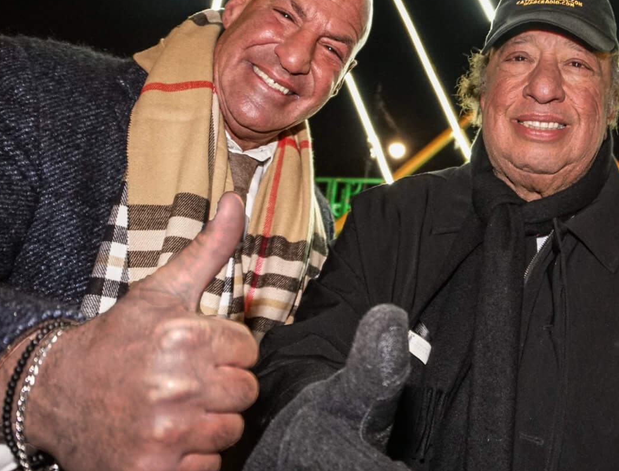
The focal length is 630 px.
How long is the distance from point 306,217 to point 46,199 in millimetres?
706

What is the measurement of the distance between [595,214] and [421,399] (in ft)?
1.90

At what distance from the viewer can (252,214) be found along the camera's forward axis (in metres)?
1.79

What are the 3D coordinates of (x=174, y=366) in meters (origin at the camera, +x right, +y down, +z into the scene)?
(-0.13, 0.14, 0.75)

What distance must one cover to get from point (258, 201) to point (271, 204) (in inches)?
1.4

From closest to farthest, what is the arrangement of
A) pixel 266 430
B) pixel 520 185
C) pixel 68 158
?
pixel 266 430 < pixel 68 158 < pixel 520 185

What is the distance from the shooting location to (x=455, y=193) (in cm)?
154

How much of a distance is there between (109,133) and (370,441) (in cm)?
89

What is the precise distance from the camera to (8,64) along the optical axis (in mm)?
1315

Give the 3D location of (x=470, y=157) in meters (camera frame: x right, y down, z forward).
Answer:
(0.43, -0.21, 1.63)

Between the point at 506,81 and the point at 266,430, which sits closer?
the point at 266,430

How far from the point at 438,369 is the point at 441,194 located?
16.7 inches

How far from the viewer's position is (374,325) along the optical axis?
0.73 metres

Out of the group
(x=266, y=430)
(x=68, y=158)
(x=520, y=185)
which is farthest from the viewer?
(x=520, y=185)

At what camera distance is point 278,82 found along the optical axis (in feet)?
5.51

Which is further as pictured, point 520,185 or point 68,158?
point 520,185

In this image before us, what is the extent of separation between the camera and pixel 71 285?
1.34 metres

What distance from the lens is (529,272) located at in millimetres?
1398

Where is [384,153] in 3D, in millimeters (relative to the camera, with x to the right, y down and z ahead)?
(447, -485, 3685)

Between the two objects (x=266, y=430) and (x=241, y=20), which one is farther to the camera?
(x=241, y=20)

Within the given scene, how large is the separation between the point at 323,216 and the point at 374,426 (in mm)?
1334

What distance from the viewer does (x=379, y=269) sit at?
145 centimetres

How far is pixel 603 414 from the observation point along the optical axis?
1.27 meters
